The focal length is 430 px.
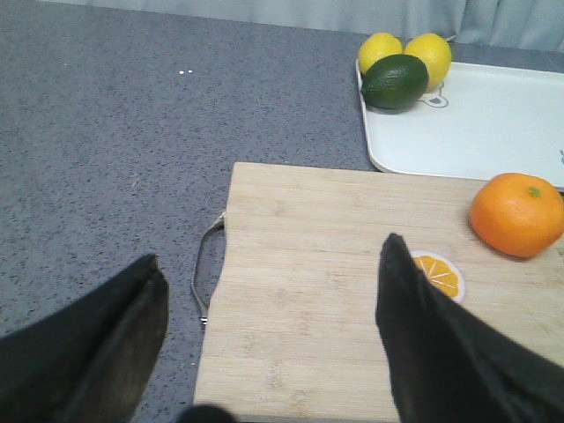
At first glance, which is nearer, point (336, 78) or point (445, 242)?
point (445, 242)

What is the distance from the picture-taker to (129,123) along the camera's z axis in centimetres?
48.0

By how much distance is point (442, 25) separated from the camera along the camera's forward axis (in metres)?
0.71

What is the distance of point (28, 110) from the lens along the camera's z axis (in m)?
0.48

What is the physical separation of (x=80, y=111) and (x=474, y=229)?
428mm

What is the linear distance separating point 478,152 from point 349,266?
251mm

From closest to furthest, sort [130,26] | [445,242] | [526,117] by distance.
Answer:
[445,242], [526,117], [130,26]

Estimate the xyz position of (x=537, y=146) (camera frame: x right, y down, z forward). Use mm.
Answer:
(305, -54, 522)

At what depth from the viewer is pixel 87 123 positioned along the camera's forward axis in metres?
0.47

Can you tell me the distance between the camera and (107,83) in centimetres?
53.2

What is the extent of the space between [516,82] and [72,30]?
0.65 metres

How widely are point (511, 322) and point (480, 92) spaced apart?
1.239 feet

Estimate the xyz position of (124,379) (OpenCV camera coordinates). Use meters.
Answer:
(-0.032, 0.038, 0.089)

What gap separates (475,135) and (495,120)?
0.05 m

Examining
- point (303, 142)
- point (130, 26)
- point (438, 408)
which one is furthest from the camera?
point (130, 26)

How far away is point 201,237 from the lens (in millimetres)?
377

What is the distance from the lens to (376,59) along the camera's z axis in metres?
0.56

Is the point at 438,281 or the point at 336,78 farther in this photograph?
the point at 336,78

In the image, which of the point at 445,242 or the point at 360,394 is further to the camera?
the point at 445,242

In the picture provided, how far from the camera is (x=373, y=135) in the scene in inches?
19.99

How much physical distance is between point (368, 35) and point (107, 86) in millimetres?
417

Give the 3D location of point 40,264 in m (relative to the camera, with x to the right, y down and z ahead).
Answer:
(-0.190, 0.057, 0.342)

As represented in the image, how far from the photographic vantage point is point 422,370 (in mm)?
92
